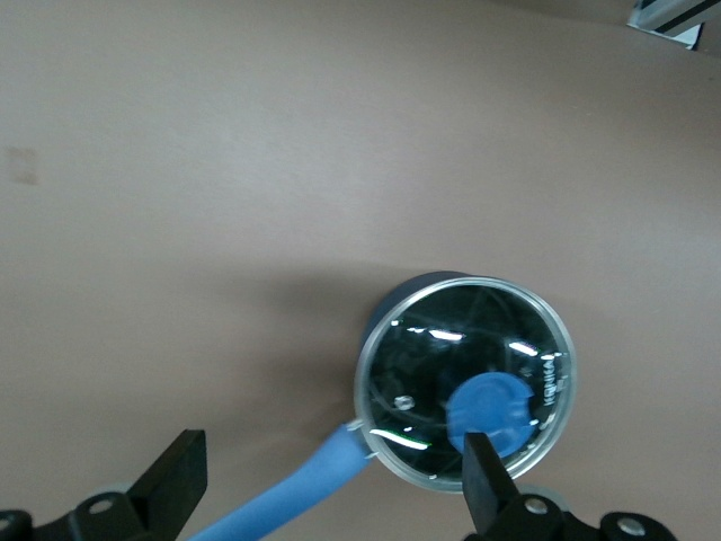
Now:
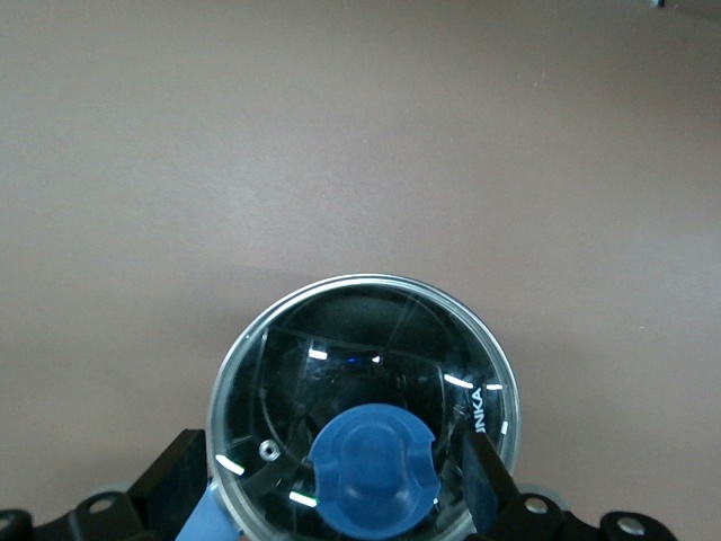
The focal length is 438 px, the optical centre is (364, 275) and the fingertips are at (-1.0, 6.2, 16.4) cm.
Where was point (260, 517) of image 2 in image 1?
[389, 449]
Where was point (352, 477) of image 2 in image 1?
[474, 420]
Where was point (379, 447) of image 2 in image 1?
[492, 400]
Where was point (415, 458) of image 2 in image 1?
[516, 407]
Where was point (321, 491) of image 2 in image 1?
[455, 429]
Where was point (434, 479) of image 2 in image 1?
[528, 421]
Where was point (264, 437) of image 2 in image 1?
[398, 393]
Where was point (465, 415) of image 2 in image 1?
[536, 377]
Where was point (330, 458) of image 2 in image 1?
[461, 407]
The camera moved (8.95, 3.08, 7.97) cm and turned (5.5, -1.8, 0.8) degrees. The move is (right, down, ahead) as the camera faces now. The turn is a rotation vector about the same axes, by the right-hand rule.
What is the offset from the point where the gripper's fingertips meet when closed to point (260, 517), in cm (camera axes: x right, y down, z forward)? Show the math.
Same point in image 1: (389, 449)
Lens distortion: small
With the camera's turn undone = (389, 449) rotated by (-5.5, 1.8, -0.8) degrees = (407, 500)
Disparity in x = 407 - 260 = 147 px
Pixels from centre = 407 - 364 = 43 px
Depth = (focal length * move right - pixels from centre * move ahead) / disparity = (438 * 8.95 - 43 * 7.97) / 147 = (3920.1 - 342.71) / 147 = 3577.39 / 147 = 24.3 cm
Right of the camera = (x - centre x) * depth / focal length = (260 - 364) * 24.3 / 438 = -5.8 cm
Down from the camera = (y - centre y) * depth / focal length = (517 - 275) * 24.3 / 438 = 13.4 cm
Offset = (right, down, depth) - fingertips = (-5.8, 13.4, 24.3) - (-1.0, 6.2, 16.4) = (-4.8, 7.2, 7.9) cm
Would the fingertips close on that exact spot? no
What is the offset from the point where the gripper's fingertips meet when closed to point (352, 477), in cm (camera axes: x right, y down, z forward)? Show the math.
Same point in image 1: (474, 420)
Lens distortion: small
With the camera's turn undone = (474, 420) rotated by (-5.5, 1.8, -0.8) degrees = (496, 468)
Disparity in x = 496 - 352 = 144 px
Pixels from centre = 496 - 364 = 132 px
Depth = (focal length * move right - pixels from centre * move ahead) / disparity = (438 * 8.95 - 132 * 7.97) / 144 = (3920.1 - 1052.04) / 144 = 2868.06 / 144 = 19.9 cm
Right of the camera = (x - centre x) * depth / focal length = (352 - 364) * 19.9 / 438 = -0.5 cm
Down from the camera = (y - centre y) * depth / focal length = (477 - 275) * 19.9 / 438 = 9.2 cm
Offset = (right, down, depth) - fingertips = (-0.5, 9.2, 19.9) - (-1.0, 6.2, 16.4) = (0.5, 3.0, 3.5) cm
Would the fingertips close on that exact spot? no
